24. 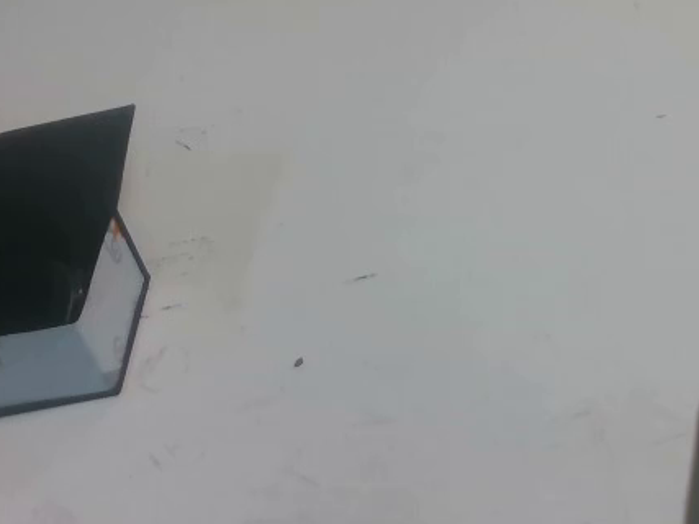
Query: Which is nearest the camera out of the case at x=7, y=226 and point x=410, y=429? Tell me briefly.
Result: Point x=410, y=429, by the look of it.
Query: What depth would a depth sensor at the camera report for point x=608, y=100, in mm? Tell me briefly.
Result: Looks like 426 millimeters.
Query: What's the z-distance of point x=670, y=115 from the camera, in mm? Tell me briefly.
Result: Looks like 408 millimeters.
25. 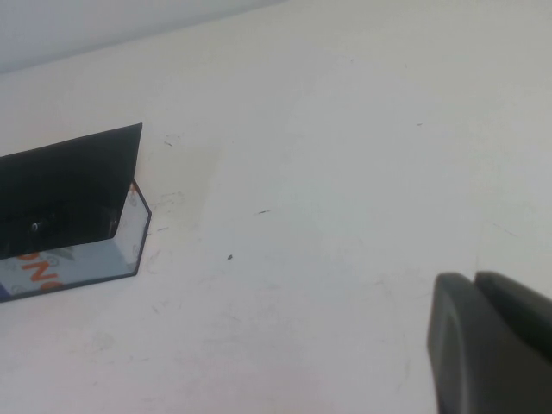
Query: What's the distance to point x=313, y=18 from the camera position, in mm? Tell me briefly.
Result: 613 millimeters from the camera.
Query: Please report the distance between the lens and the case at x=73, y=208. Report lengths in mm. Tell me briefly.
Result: I'd say 362 millimeters.
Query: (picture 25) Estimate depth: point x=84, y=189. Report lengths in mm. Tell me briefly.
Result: I'd estimate 374 millimeters.
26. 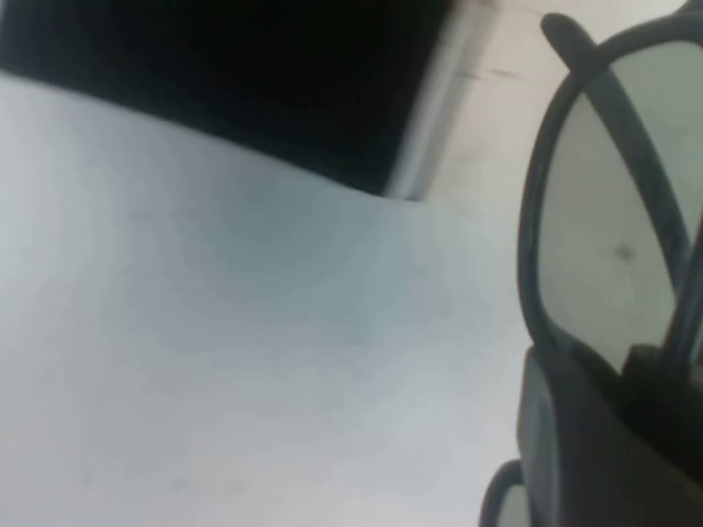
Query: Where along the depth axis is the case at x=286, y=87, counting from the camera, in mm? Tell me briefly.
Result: 204 millimeters or so.
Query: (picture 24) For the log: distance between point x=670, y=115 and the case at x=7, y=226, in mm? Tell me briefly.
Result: About 268 millimeters.
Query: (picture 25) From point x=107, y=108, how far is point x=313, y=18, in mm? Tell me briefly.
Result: They're about 259 millimeters apart.
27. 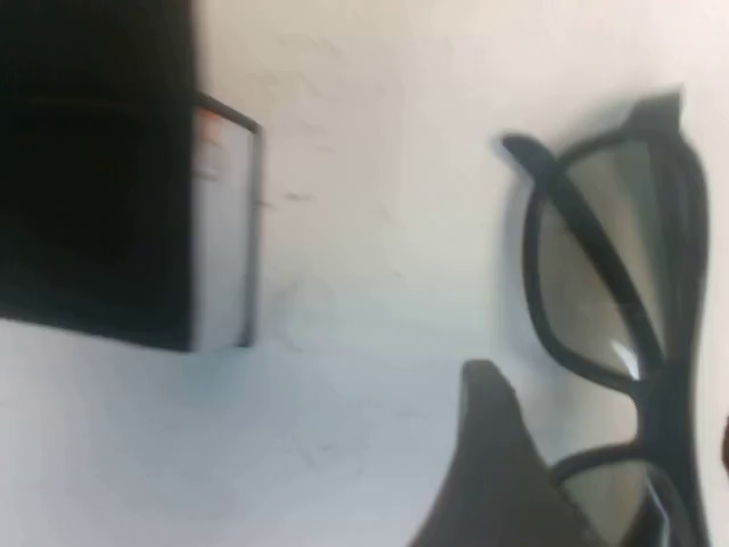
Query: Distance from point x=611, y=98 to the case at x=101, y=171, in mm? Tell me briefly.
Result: About 140 millimeters, straight-line.
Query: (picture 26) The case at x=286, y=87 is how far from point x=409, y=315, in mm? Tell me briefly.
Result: About 86 millimeters.
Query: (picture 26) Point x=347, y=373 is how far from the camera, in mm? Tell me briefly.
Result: The camera is 239 millimeters from point x=347, y=373.
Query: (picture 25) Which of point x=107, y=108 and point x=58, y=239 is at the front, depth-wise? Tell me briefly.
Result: That would be point x=58, y=239.
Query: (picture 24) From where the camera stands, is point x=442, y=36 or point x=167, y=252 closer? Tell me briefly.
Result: Point x=167, y=252 is closest.
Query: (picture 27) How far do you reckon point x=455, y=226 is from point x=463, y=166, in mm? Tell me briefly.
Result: That's roughly 17 millimeters.
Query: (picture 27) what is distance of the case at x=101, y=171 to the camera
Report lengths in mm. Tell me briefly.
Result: Around 187 millimeters.
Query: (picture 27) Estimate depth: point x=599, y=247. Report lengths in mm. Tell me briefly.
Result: 193 millimeters from the camera.
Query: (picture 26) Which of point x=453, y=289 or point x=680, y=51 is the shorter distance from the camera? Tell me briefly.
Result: Point x=680, y=51, by the look of it.
